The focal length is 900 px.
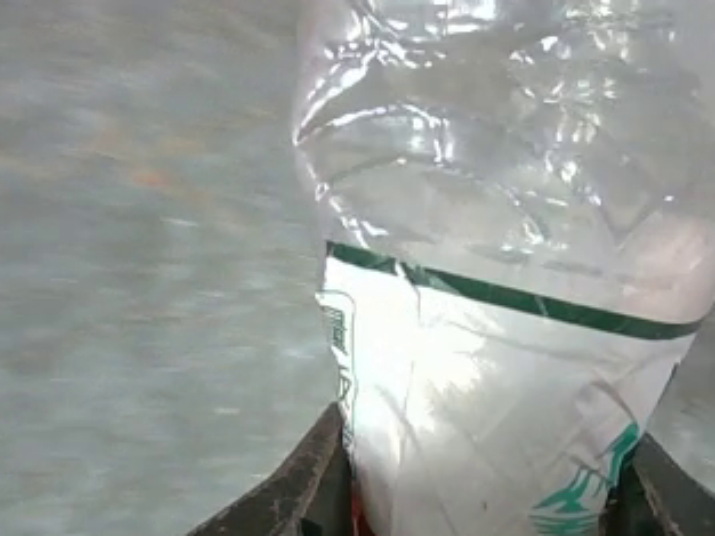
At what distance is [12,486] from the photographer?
38.0cm

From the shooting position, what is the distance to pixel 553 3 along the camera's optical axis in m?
0.111

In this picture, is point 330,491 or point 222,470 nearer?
point 330,491

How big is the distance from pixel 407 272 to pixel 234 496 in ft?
0.801

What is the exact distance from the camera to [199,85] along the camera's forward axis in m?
0.325

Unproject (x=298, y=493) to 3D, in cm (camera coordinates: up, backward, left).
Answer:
(-2.6, -10.5, 0.7)

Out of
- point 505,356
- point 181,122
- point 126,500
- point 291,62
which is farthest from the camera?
point 126,500

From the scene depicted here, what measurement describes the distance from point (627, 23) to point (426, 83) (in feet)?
0.086

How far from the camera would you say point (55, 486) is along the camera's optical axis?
370 millimetres

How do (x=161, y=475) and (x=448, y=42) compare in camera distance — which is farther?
(x=161, y=475)

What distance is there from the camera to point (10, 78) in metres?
0.362

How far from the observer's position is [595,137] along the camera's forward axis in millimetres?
107

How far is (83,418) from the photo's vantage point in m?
0.361

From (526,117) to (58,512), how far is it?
1.039 ft

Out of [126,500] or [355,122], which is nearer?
[355,122]

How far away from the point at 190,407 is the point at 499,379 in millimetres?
247

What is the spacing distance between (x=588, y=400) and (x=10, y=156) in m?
0.310

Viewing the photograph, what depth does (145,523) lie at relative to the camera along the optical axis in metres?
0.352

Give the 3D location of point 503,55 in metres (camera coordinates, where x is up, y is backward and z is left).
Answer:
(0.027, -0.112, -0.018)

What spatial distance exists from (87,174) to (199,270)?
59 mm

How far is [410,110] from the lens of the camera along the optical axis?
0.114 metres

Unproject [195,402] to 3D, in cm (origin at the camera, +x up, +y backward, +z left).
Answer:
(-5.0, -33.7, 5.8)

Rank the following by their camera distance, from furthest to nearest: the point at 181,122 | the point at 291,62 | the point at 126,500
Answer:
the point at 126,500, the point at 181,122, the point at 291,62
